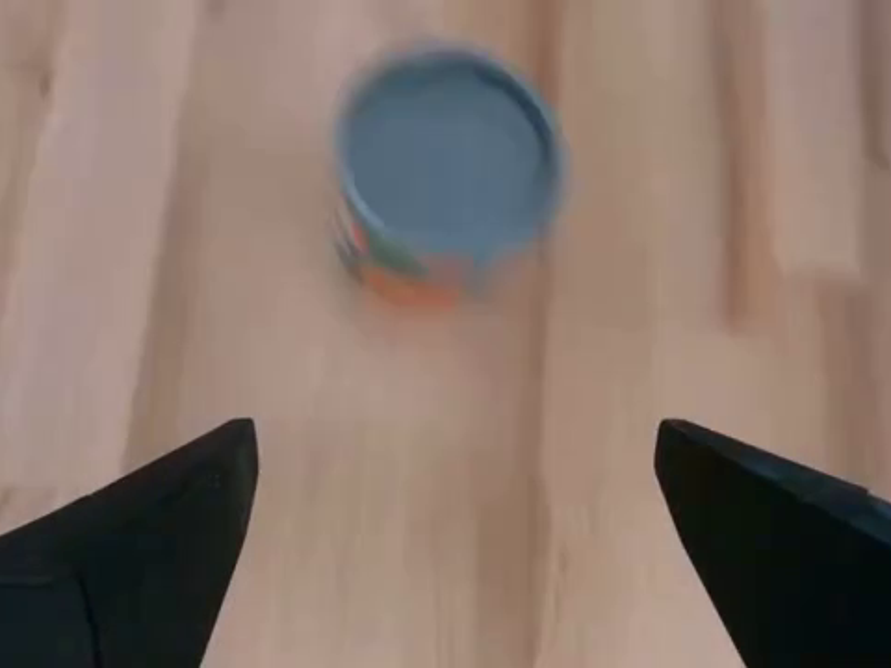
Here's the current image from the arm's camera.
Operator: Question for the scene: gripper goes 50 mm ahead in its facing direction — is the can at (x=444, y=175) still beyond it?
[A] Yes
[B] No
Robot: A
Operator: Which way, up or down in its own camera frame, should the end effector shift to point directly at the can at (x=444, y=175)?
[A] down
[B] up
Robot: B
